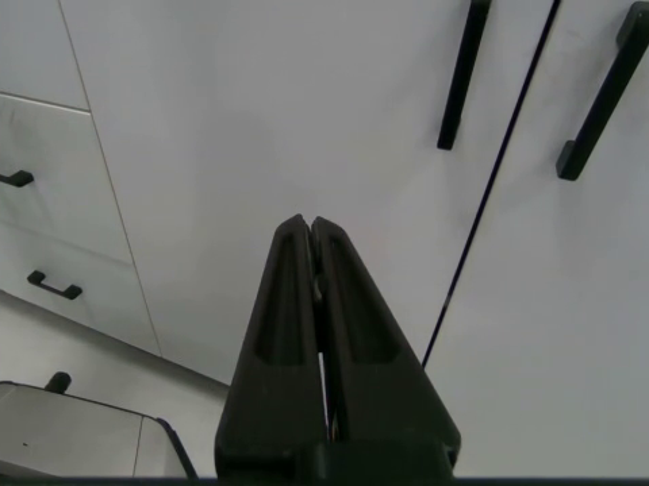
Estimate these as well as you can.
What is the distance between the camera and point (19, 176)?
20.6 in
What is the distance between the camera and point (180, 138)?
16.4 in
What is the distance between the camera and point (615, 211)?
12.4 in
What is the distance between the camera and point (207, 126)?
15.7 in
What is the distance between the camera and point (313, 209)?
16.5 in
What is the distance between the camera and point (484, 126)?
12.1 in
